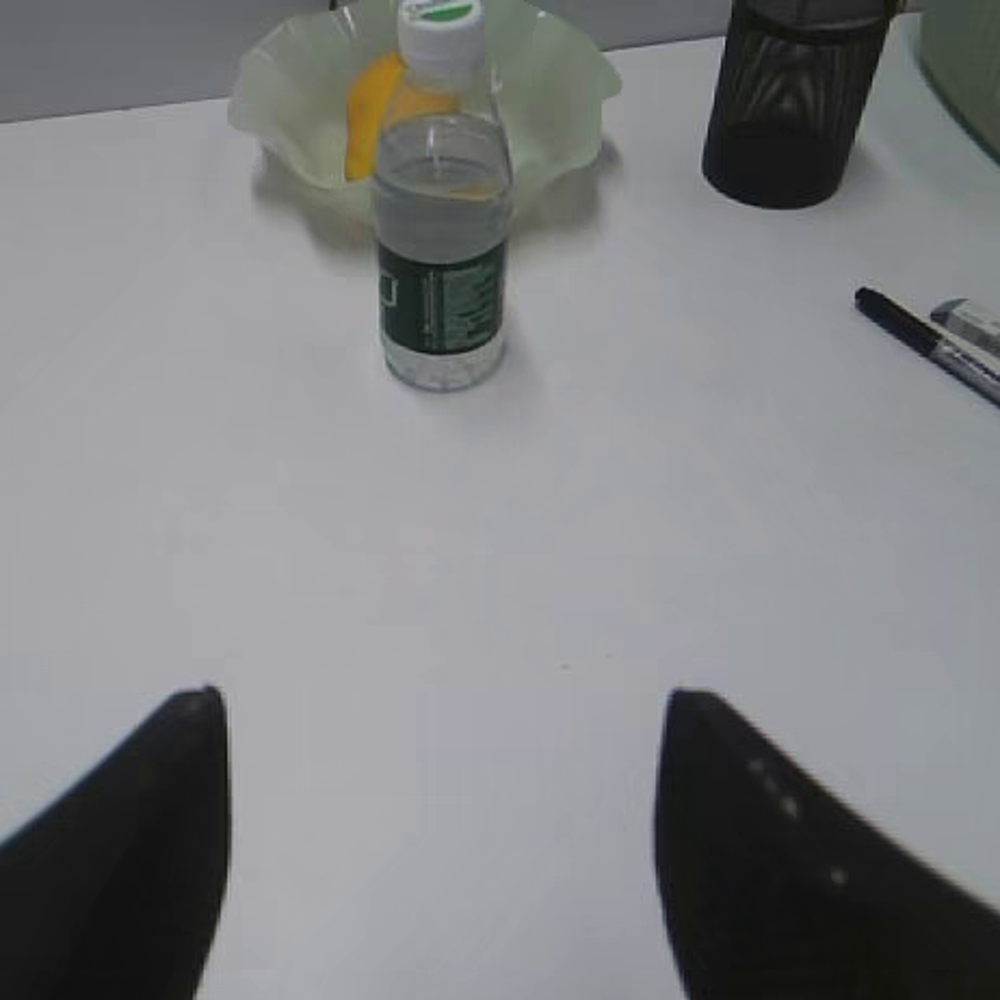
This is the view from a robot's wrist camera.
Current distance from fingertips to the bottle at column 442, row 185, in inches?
approx 13.3 in
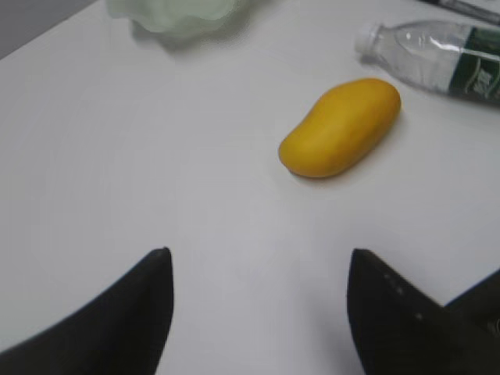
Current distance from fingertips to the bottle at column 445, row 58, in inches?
approx 12.0 in
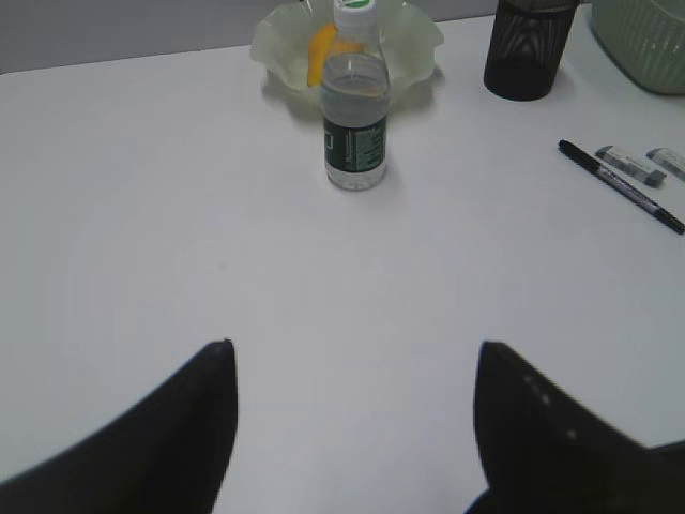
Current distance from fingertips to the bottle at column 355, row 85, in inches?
approx 13.4 in
